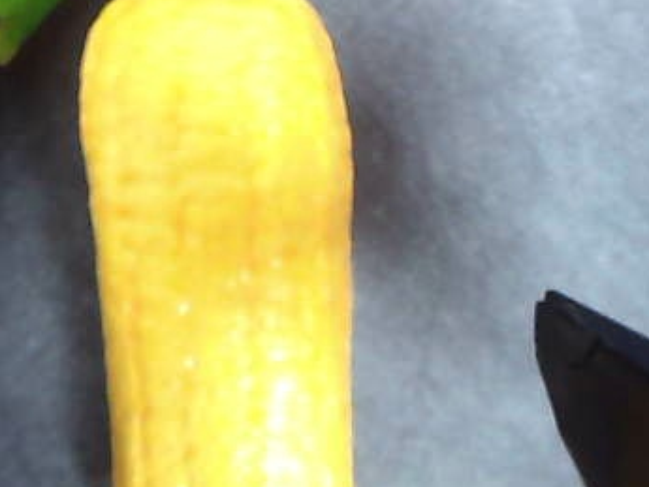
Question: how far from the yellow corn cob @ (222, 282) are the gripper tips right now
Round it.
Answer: Around 1 centimeter.

